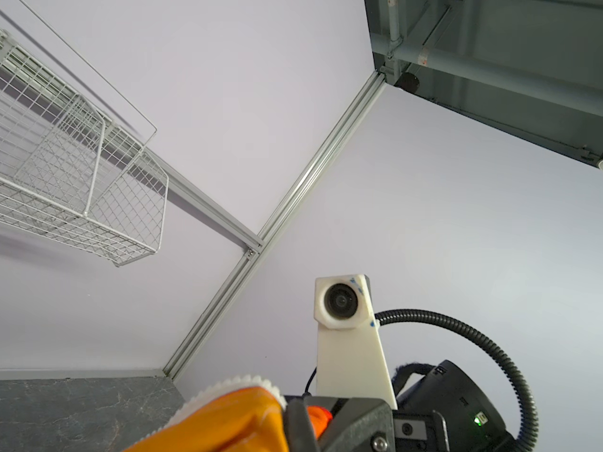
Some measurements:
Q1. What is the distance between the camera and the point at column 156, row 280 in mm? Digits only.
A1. 644

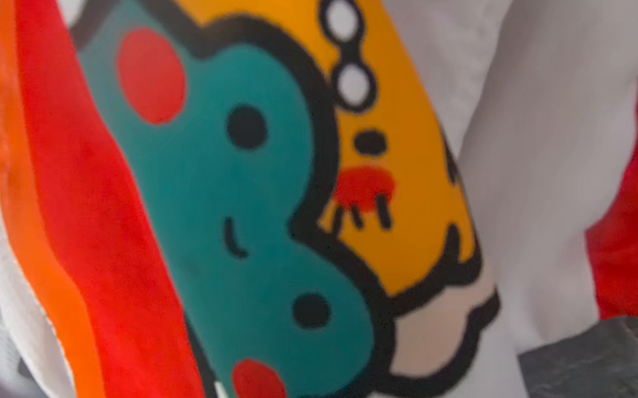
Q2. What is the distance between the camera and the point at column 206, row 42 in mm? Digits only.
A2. 67

